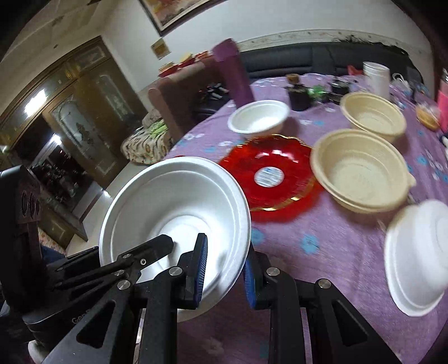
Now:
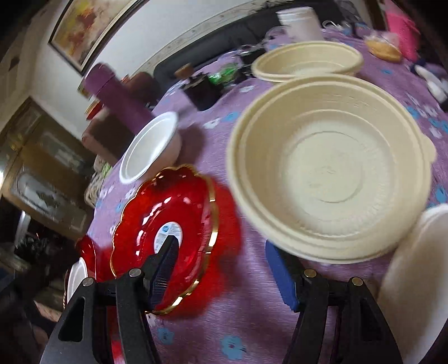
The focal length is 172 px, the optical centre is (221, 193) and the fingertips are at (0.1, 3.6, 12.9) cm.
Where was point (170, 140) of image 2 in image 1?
[282, 120]
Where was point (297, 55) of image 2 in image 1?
[369, 102]
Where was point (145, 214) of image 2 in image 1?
[251, 156]
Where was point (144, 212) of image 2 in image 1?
[251, 155]
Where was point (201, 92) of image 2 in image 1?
[298, 97]
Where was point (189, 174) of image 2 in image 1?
[297, 143]
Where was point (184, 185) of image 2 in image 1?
[289, 149]
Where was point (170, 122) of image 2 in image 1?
[282, 109]
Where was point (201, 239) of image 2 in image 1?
[298, 181]
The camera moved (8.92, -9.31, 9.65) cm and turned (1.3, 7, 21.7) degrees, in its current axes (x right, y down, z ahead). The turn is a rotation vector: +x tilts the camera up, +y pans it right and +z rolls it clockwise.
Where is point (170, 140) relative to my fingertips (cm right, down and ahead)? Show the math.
Same point in image 1: (282, 120)
Lens distortion: too large to triangulate
Estimated depth ~ 20.6 cm
Right of the camera ~ -6.4 cm
Down from the camera ~ -6.7 cm
From the fingertips = (right, down, depth) - fingertips = (-6.4, -6.7, 20.6) - (0.1, 3.6, 12.9) = (-6.5, -10.3, 7.7) cm
Would the fingertips close on that exact spot? no
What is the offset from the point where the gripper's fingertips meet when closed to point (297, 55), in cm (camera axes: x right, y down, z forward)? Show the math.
Same point in image 1: (369, 102)
Lens distortion: too large to triangulate
Estimated depth ~ 17.3 cm
Right of the camera ~ 11.2 cm
Down from the camera ~ -20.4 cm
From the fingertips = (right, down, depth) - fingertips = (11.2, -20.4, 17.3) - (0.1, 3.6, 12.9) = (11.1, -24.0, 4.4) cm
Would the fingertips close on that exact spot? no
